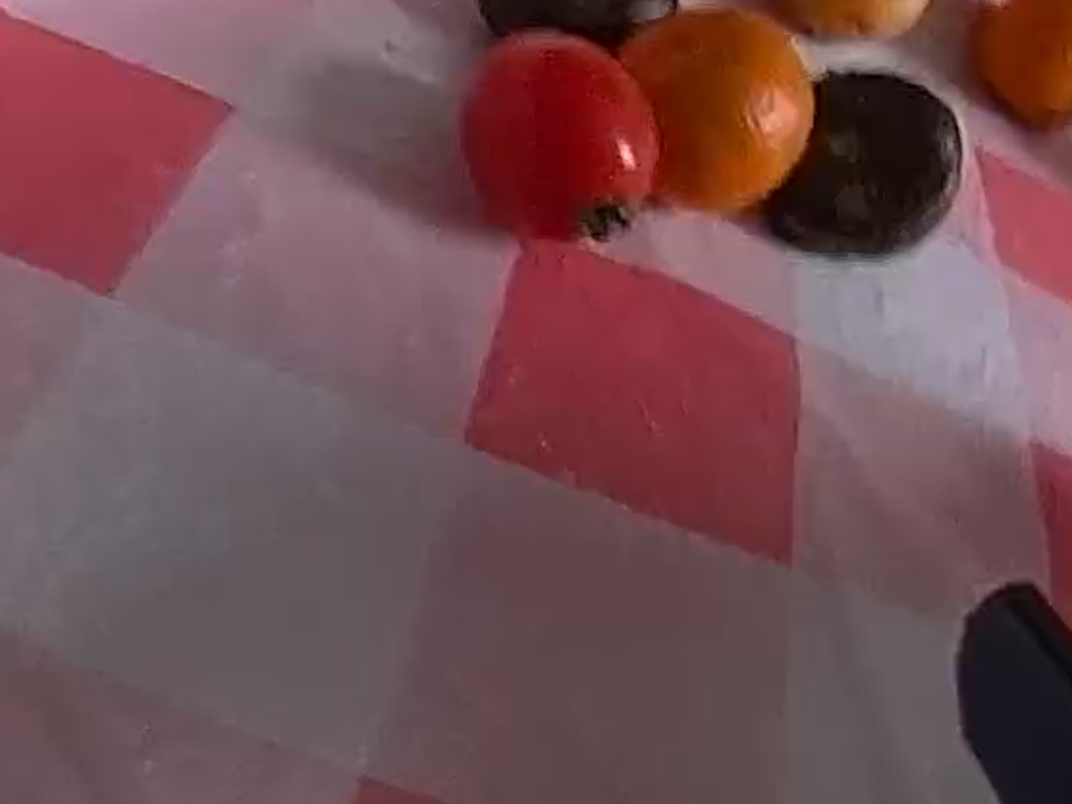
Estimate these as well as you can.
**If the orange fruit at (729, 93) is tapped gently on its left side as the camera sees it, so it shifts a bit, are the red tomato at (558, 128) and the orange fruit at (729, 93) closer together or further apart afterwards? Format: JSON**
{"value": "further apart"}

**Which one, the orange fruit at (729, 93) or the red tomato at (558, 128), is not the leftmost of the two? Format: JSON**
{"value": "the orange fruit"}

